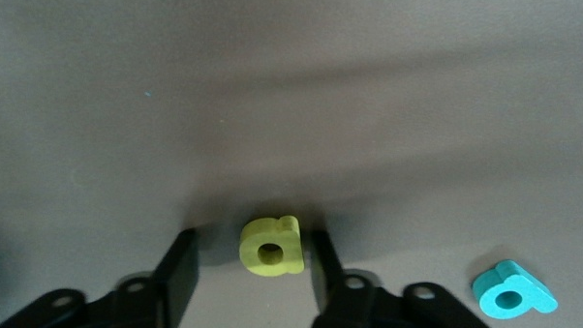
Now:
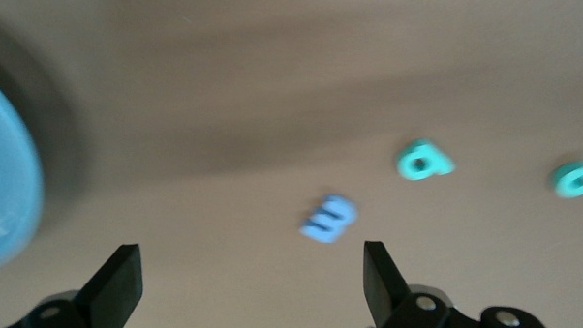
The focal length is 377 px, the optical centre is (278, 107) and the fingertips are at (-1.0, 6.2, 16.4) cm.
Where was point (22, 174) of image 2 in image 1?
out of view
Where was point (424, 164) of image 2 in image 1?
[514, 299]
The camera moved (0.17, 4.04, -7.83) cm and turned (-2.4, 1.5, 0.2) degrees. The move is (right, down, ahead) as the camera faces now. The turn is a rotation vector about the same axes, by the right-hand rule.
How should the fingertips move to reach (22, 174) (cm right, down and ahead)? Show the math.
Match in image 1: out of view, so can't triangulate
Depth: about 23.4 cm
Right of the camera: about -16.1 cm
Down from the camera: about 4.2 cm
From the fingertips = (right, down, depth) - fingertips = (-16.1, 4.2, 23.4) - (-1.0, 6.2, 16.4) = (-15.1, -2.0, 7.0) cm
Between the fingers? no
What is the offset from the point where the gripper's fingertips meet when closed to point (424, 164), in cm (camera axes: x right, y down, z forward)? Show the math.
Match in image 1: (514, 299)
Lens distortion: small
Corrected for the turn = (514, 299) rotated by (2.4, -1.5, -0.2) degrees = (497, 276)
Parallax in y = 276 - 164 = 112 px
Pixels from centre = 276 - 107 = 169 px
Depth = (focal length * move down - pixels from centre * move ahead) / parallax = (377 * 4.04 - 169 * (-7.83)) / 112 = (1523.08 - (-1323.27)) / 112 = 2846.35 / 112 = 25.4 cm
Right of the camera = (x - centre x) * depth / focal length = (424 - 278) * 25.4 / 377 = 9.8 cm
Down from the camera = (y - centre y) * depth / focal length = (164 - 107) * 25.4 / 377 = 3.8 cm
From the fingertips = (right, down, depth) - fingertips = (9.8, 3.8, 25.4) - (-1.0, 6.2, 16.4) = (10.8, -2.4, 9.0) cm
Between the fingers? no
